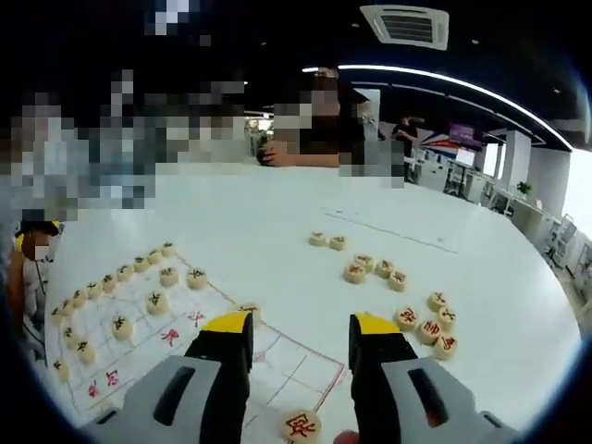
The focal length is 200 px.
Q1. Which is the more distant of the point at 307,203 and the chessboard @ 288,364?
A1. The point at 307,203.

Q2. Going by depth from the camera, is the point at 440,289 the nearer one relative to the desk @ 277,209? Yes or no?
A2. Yes.

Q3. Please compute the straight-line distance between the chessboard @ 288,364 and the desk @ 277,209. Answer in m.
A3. 0.333 m.

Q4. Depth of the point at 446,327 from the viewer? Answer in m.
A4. 0.141 m.

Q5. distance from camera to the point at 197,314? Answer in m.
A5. 0.162 m.

